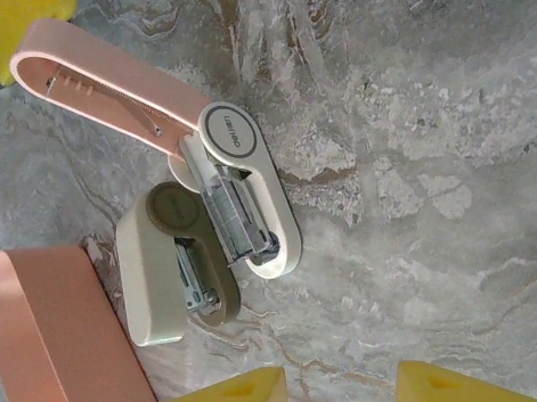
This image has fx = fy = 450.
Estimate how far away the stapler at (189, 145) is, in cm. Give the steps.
Real size ≈ 10.6 cm
Edge pixels: (41, 19), (300, 241)
Apparent size = sqrt((300 - 41)^2 + (241 - 19)^2) = 341 px
Depth = focal length * real size / apparent size = 450 * 10.6 / 341 = 14.0 cm
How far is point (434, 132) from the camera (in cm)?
12.5
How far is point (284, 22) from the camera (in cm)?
15.4
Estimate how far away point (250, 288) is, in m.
0.19
